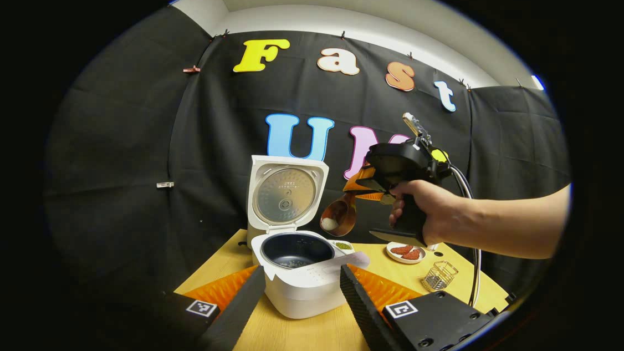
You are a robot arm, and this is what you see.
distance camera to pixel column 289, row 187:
498 millimeters
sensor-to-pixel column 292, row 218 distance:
545 millimeters
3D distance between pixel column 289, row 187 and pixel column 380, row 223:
646 millimeters
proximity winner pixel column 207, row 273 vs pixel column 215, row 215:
pixel column 207, row 273
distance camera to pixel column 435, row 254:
653 millimeters
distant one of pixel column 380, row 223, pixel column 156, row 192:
pixel column 380, row 223
